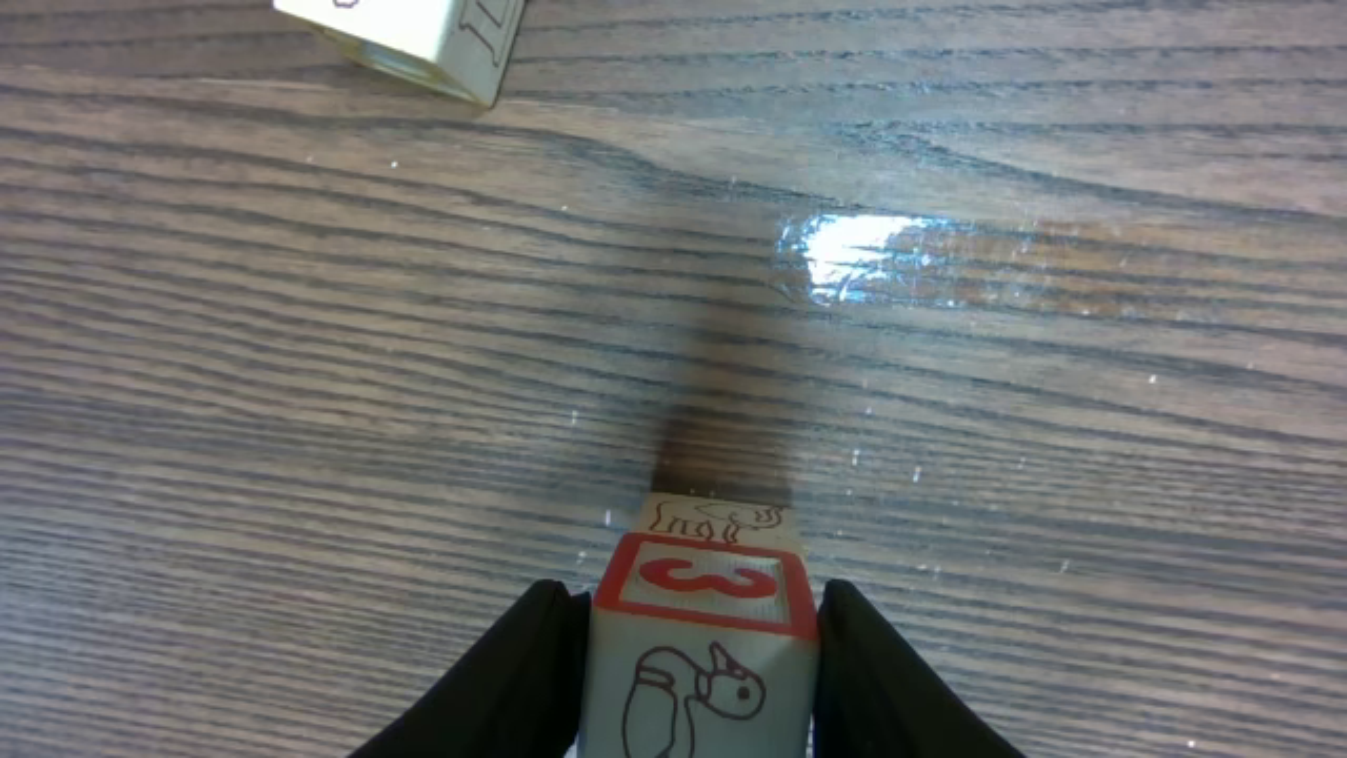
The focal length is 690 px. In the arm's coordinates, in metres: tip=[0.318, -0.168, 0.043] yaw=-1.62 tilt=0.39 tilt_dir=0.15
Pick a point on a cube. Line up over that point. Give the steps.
Cube: at (704, 628)
Going straight down, the gripper lands at: (668, 622)
Gap right in the image ≈ 0.005 m
Gap up in the image ≈ 0.004 m
Image right, in the arm's axes = (cos(yaw), sin(yaw)) = (cos(-1.62), sin(-1.62)) = (-0.049, -0.999)
Image up, in the arm's axes = (-sin(yaw), cos(yaw)) = (0.999, -0.049)
Move = gap right · image right + gap up · image up = 0.005 · (-0.049, -0.999) + 0.004 · (0.999, -0.049) = (0.004, -0.005) m
New position = tip + move = (0.318, -0.168) + (0.004, -0.005) = (0.322, -0.173) m
Length of the move = √(0.004² + (-0.005)²) = 0.006 m
Lined up already (within 0.02 m)? 0.006 < 0.02, so yes
